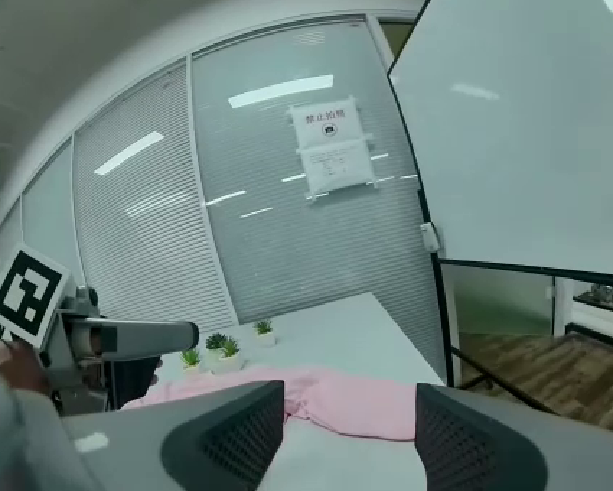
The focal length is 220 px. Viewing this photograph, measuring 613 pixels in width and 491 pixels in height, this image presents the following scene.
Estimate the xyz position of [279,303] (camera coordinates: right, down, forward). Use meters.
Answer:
(-0.140, 0.284, 1.059)

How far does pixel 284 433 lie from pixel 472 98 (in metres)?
0.865

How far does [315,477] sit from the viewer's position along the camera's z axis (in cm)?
16.8

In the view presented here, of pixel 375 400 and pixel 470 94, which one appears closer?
pixel 375 400

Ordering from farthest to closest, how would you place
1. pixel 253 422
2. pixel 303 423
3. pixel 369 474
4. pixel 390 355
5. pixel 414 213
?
pixel 414 213
pixel 390 355
pixel 303 423
pixel 369 474
pixel 253 422

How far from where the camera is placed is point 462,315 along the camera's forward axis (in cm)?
119.2

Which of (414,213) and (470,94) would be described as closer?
(470,94)

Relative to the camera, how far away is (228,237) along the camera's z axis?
108.7cm

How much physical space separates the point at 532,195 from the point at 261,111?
3.881 ft

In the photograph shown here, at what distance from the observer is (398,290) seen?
0.999m

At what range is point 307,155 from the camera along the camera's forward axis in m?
1.034

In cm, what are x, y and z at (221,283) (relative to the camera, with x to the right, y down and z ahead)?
(-42.8, 18.2, 107.3)

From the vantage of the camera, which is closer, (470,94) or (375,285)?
(470,94)

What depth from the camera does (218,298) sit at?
3.563ft

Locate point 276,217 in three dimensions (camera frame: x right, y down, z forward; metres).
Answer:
(-0.145, -0.135, 1.063)

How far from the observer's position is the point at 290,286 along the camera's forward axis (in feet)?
3.456

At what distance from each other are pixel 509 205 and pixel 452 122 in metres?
0.328

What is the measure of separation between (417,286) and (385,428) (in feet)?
2.978

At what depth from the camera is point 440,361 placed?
96.4cm

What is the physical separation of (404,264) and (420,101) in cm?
71.9

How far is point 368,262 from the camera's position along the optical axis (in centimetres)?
101.6

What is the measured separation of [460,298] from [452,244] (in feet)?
2.167

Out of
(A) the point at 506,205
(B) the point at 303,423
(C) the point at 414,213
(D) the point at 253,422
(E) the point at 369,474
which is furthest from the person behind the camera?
(C) the point at 414,213
